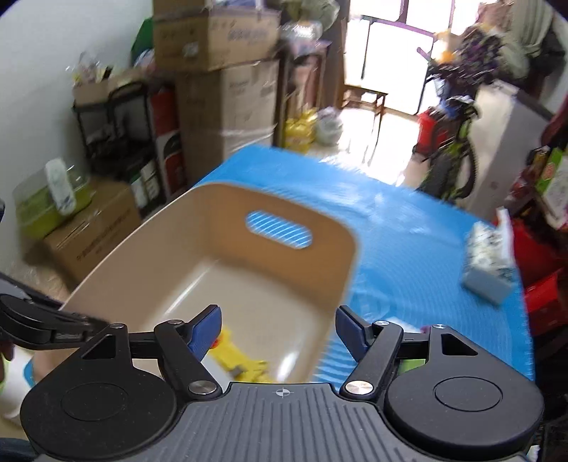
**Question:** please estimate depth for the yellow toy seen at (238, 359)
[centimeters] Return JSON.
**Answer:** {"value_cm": 25.1}

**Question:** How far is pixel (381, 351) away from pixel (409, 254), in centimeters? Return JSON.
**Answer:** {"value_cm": 37.8}

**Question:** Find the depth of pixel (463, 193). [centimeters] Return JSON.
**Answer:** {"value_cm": 124.8}

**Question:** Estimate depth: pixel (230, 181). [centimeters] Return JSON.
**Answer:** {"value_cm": 52.0}

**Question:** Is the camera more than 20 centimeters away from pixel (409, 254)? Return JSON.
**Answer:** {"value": true}

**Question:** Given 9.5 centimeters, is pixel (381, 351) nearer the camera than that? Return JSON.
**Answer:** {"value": true}

